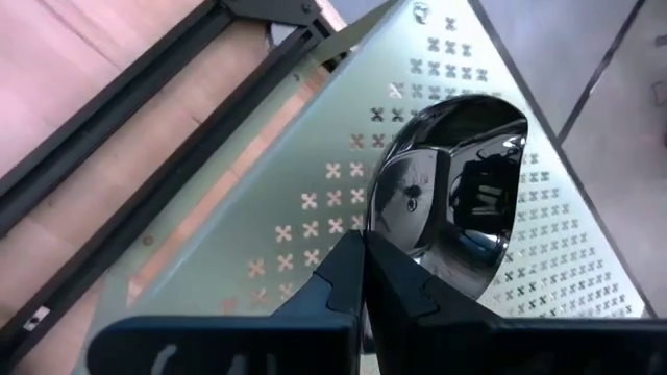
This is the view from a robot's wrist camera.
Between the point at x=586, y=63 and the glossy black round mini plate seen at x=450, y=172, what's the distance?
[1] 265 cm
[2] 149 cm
1

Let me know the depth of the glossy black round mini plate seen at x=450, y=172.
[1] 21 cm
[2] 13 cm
2

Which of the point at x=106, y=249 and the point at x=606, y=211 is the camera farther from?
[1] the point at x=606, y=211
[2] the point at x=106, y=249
1

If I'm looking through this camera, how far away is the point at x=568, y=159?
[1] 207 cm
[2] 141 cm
1

